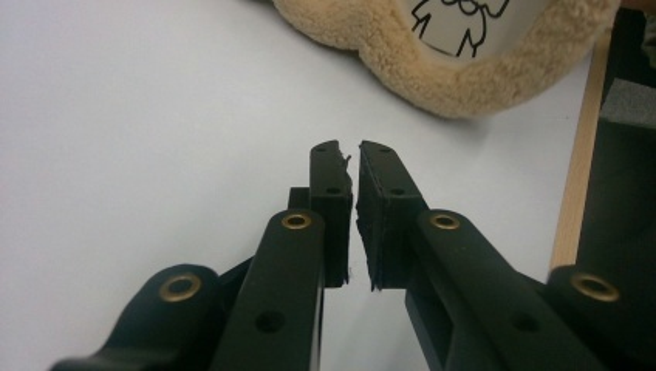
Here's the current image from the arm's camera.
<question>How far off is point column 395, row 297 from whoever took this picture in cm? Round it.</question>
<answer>15</answer>
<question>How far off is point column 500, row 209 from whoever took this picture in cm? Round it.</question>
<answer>18</answer>
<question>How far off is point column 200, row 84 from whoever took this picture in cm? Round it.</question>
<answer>21</answer>
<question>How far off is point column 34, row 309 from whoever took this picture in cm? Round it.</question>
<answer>14</answer>
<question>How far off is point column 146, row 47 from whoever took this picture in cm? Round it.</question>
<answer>23</answer>
